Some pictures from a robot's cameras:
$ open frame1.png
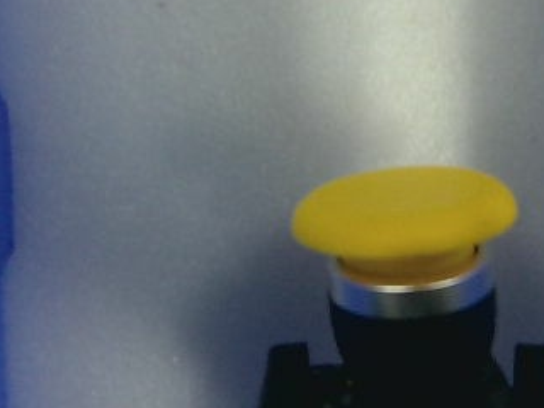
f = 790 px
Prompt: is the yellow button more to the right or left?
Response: Right.

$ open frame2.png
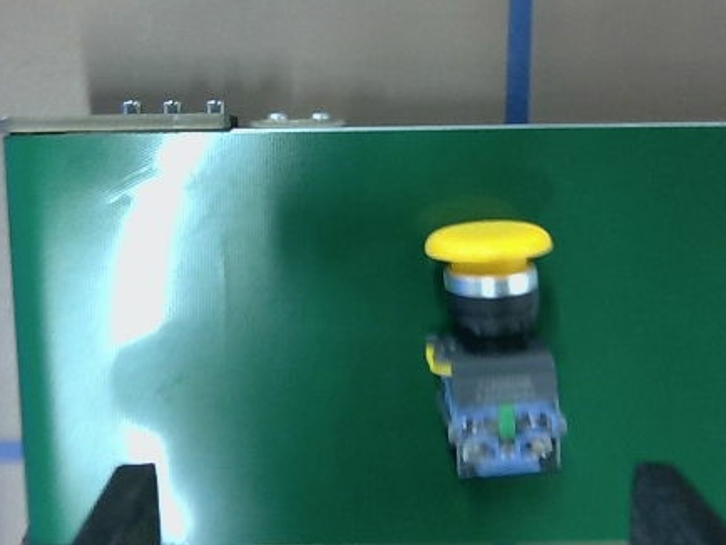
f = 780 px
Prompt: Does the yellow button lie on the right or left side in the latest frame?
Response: Right.

